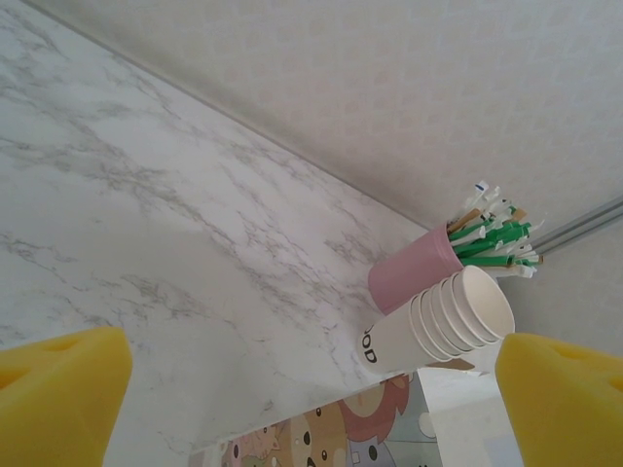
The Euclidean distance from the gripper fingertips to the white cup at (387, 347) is 41.6cm.
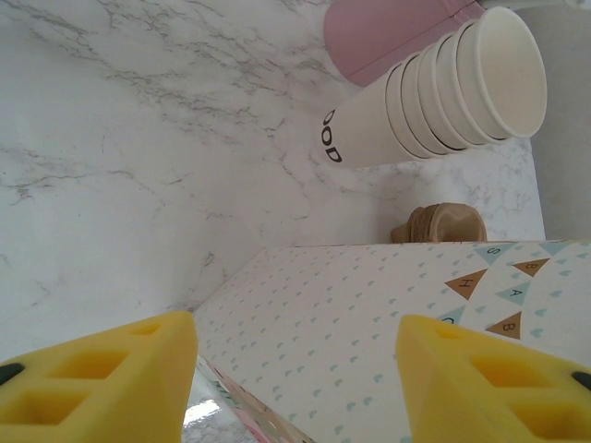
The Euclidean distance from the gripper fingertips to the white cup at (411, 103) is 22.3cm.
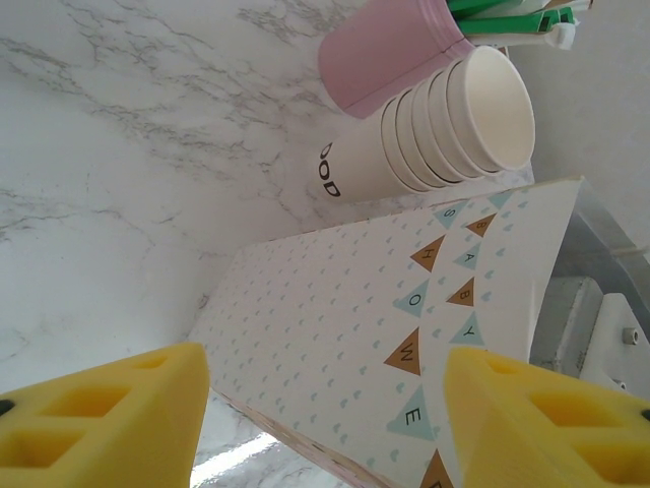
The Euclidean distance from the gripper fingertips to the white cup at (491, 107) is 23.7cm.
